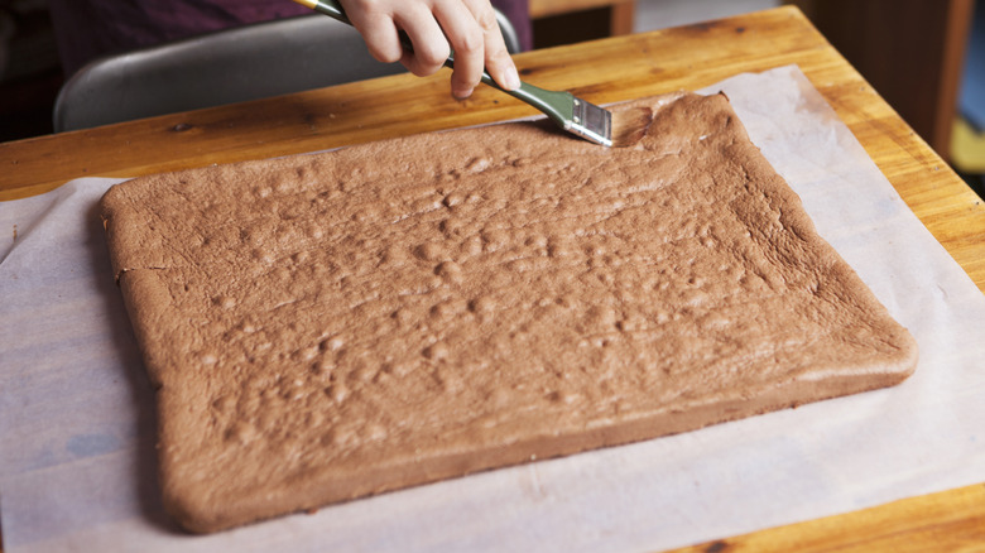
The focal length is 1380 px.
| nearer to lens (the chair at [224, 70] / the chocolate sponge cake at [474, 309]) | chocolate sponge cake |
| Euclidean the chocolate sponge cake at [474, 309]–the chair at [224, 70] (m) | 0.337 |
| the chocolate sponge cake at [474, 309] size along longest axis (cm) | 41.7 |
